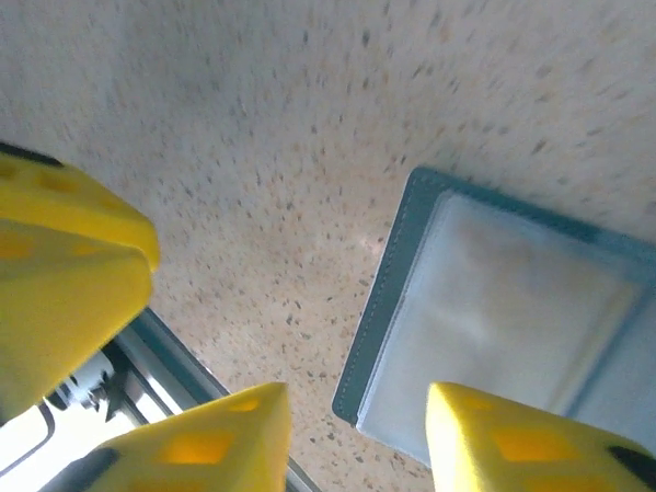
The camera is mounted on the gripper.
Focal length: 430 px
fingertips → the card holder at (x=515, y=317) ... 75 millimeters
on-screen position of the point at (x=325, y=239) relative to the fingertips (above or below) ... above
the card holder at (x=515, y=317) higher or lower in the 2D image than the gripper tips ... higher
